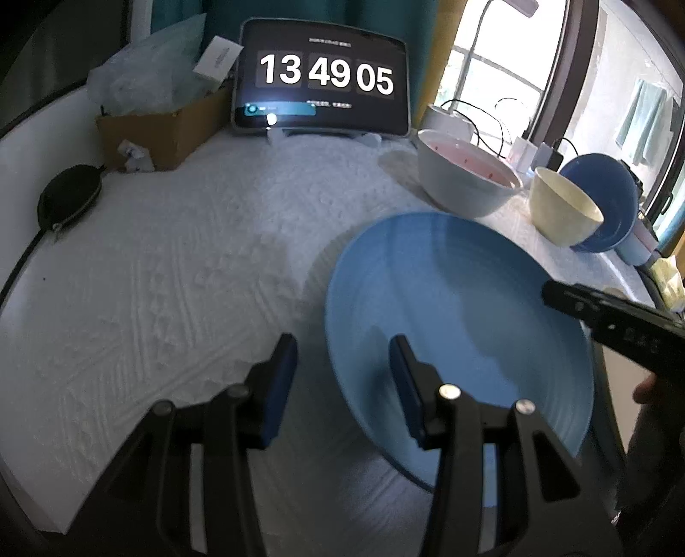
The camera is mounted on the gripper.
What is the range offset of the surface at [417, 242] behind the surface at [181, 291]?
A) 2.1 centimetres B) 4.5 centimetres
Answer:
B) 4.5 centimetres
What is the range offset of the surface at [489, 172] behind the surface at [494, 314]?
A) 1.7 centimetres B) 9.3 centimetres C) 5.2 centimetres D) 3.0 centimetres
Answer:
B) 9.3 centimetres
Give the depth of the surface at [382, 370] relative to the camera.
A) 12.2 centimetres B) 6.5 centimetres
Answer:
A) 12.2 centimetres
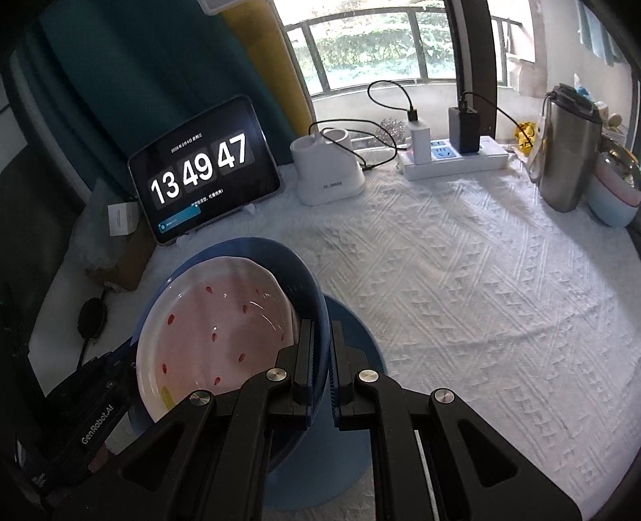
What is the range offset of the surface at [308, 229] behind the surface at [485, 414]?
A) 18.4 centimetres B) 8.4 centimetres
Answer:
A) 18.4 centimetres
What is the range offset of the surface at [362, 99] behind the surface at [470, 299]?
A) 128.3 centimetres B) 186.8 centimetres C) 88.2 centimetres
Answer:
A) 128.3 centimetres
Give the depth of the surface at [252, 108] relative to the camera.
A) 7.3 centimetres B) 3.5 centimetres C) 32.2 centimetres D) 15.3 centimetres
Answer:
C) 32.2 centimetres
